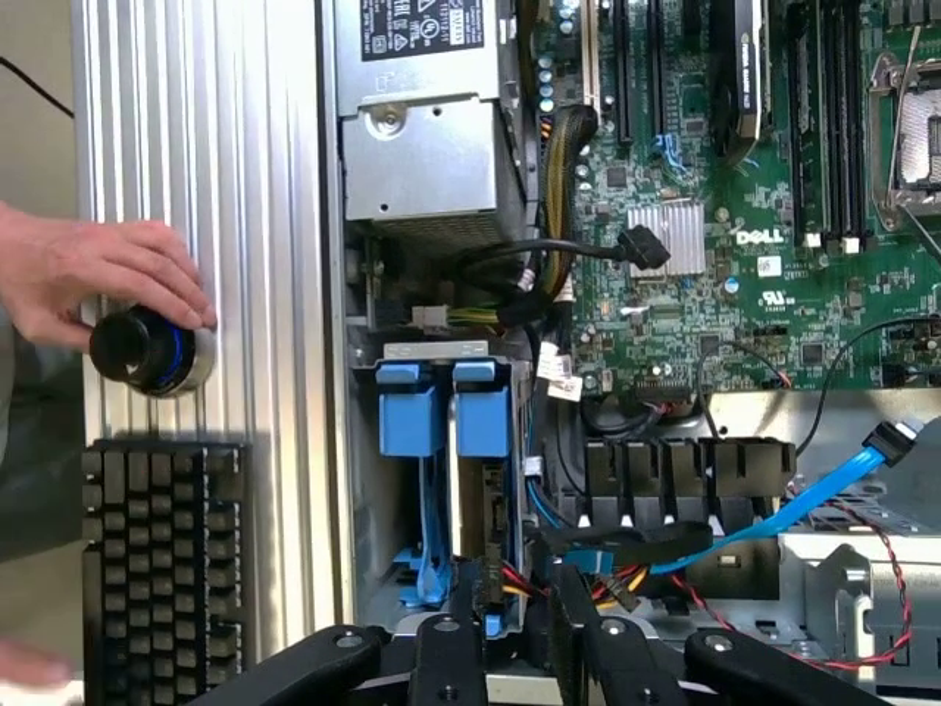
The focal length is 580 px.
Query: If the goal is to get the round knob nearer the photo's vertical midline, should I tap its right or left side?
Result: Left.
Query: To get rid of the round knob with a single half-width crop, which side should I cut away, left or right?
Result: Left.
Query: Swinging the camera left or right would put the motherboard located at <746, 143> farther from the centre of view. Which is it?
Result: Left.
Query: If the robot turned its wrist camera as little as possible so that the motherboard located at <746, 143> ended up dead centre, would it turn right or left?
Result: Right.
